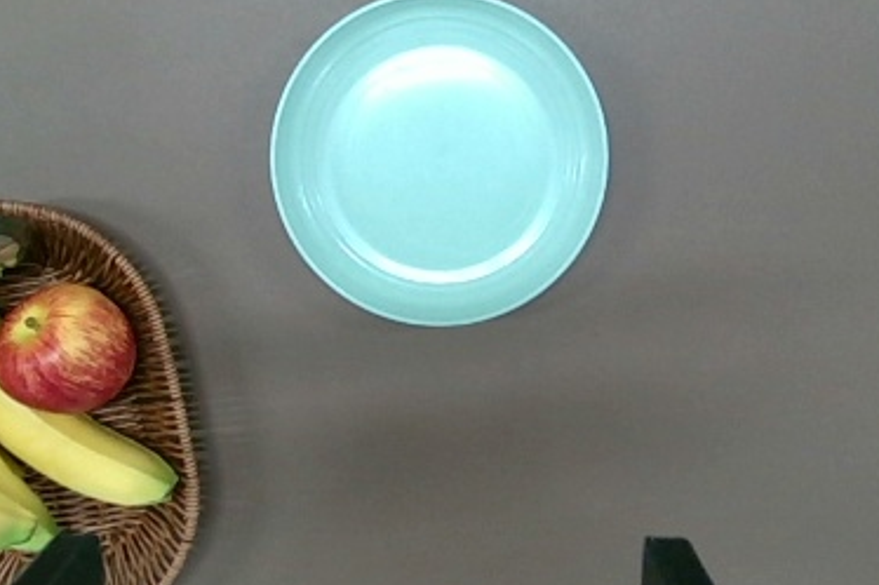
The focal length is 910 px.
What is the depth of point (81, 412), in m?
0.53
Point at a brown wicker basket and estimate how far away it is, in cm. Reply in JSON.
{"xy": [146, 541], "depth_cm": 57.0}
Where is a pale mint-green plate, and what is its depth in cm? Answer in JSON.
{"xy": [438, 153], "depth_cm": 55.1}
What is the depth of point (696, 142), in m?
0.55
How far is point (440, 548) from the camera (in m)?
0.58
